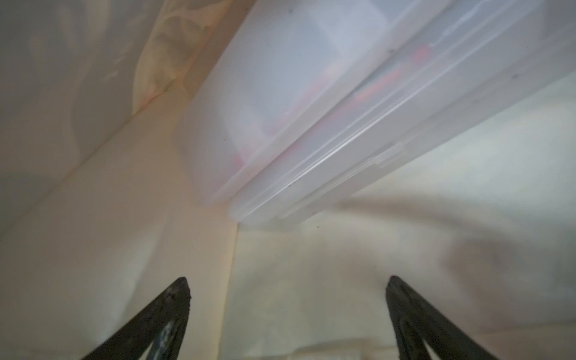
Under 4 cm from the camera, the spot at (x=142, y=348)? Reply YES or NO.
NO
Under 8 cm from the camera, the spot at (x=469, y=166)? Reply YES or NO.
NO
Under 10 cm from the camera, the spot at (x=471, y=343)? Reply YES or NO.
YES
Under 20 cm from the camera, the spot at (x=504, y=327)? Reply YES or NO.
YES
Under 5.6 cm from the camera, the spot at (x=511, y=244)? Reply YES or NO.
NO
